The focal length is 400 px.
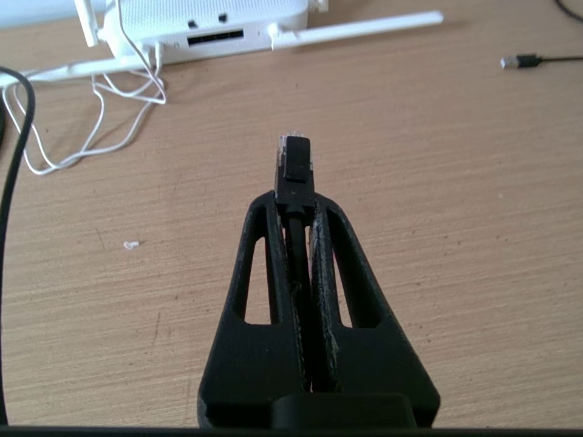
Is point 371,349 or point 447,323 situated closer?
point 371,349

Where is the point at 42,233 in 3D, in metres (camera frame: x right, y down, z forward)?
(-0.189, 0.012, 0.285)

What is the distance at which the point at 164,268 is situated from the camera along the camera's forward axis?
273mm

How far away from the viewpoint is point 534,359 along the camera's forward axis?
246mm

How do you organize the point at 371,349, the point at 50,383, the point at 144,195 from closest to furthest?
the point at 371,349, the point at 50,383, the point at 144,195

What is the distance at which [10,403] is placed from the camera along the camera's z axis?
225mm

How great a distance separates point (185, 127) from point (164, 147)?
2.7cm

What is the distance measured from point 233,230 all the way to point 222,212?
18 mm

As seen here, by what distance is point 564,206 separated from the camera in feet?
0.994

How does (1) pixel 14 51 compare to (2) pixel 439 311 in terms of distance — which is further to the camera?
(1) pixel 14 51

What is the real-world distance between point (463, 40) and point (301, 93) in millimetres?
171

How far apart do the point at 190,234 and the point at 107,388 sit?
11.4 centimetres

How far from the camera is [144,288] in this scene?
0.265 metres

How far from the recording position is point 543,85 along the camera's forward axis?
367 mm

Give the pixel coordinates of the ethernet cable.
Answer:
(293,159)

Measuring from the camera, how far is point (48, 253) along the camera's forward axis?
10.89 inches

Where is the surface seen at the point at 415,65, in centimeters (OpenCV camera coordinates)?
(11.4, -14.2, 38.1)

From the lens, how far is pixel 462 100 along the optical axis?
358mm
